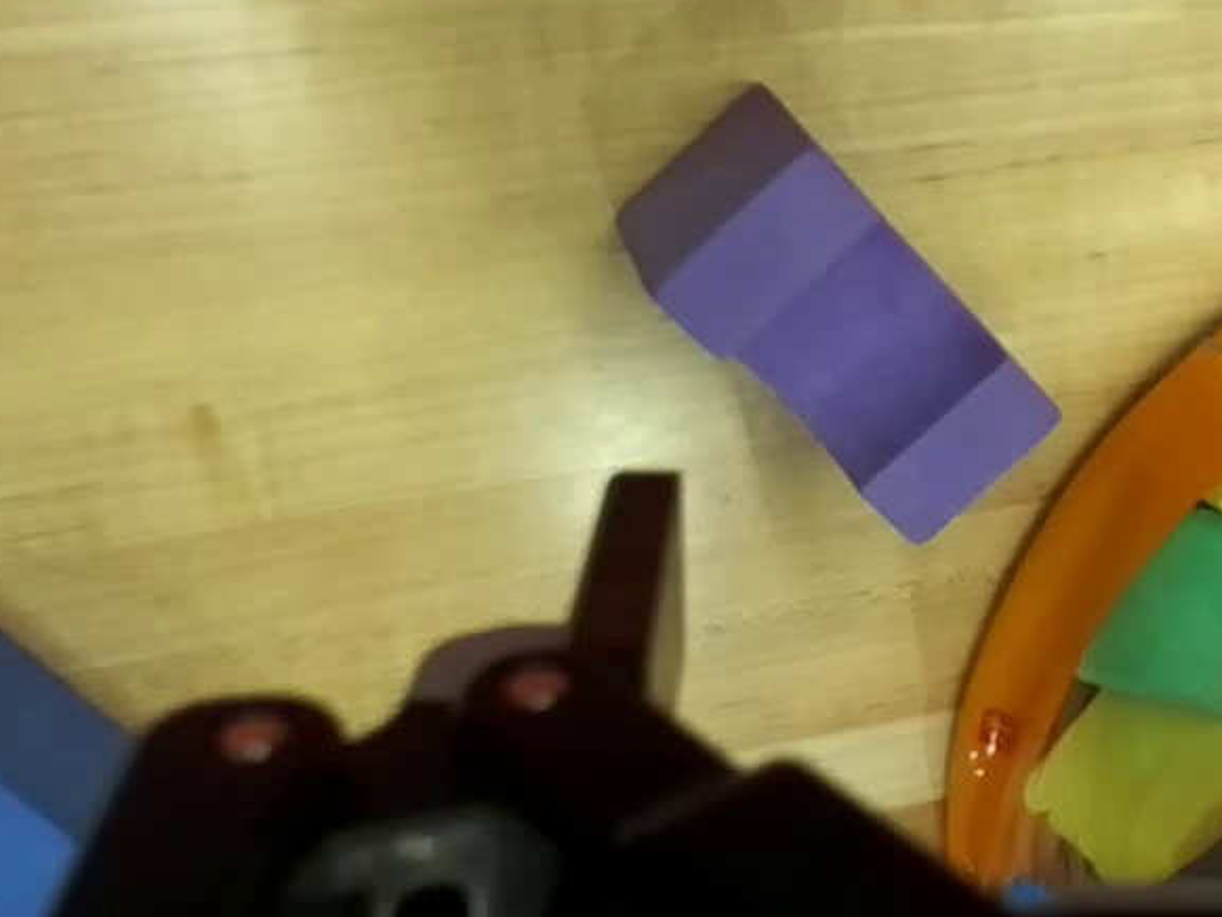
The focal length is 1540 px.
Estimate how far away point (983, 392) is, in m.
0.283
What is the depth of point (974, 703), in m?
0.354
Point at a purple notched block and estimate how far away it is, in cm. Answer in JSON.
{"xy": [775, 261], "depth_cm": 25.7}
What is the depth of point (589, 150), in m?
0.283
